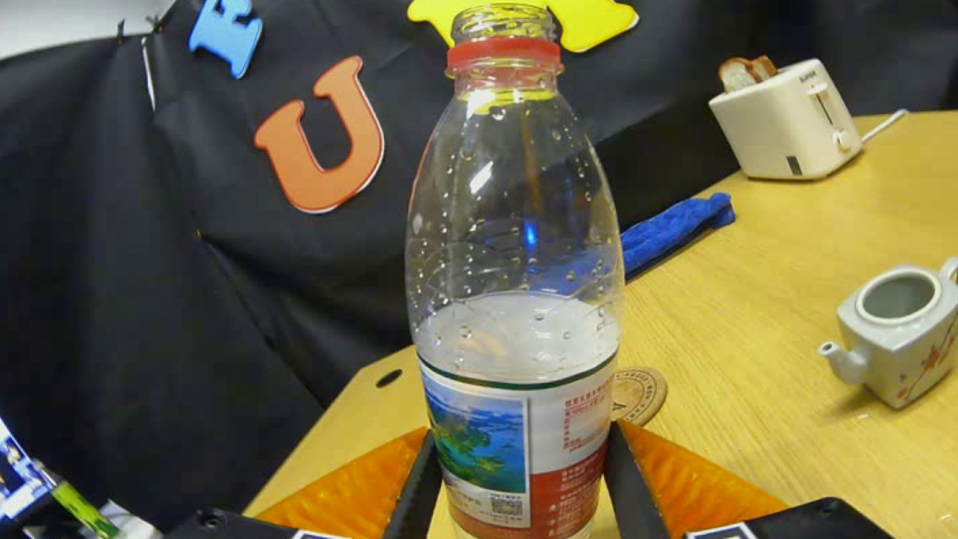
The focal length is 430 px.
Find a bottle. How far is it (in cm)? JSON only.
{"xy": [512, 296], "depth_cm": 10.5}
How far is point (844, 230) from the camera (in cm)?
33.3
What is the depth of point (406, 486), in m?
0.10
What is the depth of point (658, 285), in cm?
43.6
